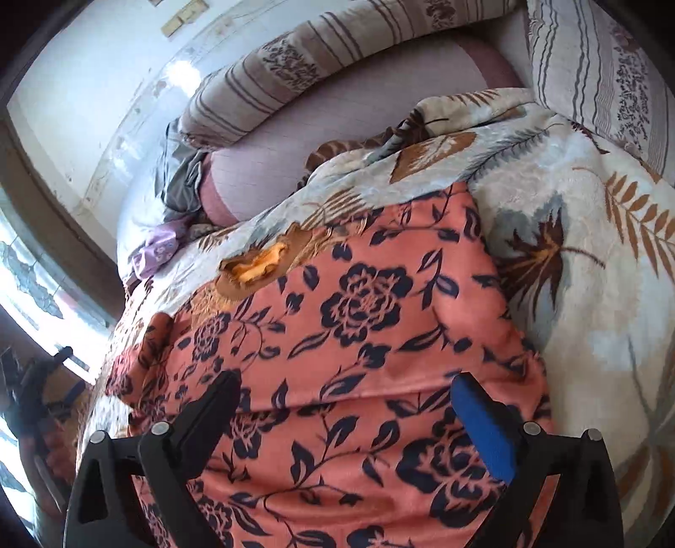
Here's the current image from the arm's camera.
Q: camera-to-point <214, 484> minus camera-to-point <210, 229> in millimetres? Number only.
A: -435
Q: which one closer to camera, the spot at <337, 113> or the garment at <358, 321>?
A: garment
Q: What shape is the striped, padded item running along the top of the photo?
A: It is long and rounded, like a curved roll.
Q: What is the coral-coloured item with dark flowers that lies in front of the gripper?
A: It is a garment, which looks like a long-sleeved top or dress.
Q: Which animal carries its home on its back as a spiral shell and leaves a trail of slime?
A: A snail carries a spiral shell and leaves a trail of slime.
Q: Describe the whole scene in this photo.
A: A floral garment is spread out on a bed or couch covered with a pale, leaf-patterned fabric, with striped cushions or rolled bedding behind it. The black jaws of a gripper reach in from the bottom edge. A bright window area is at the left, and a pale, shiny wall is at the back.
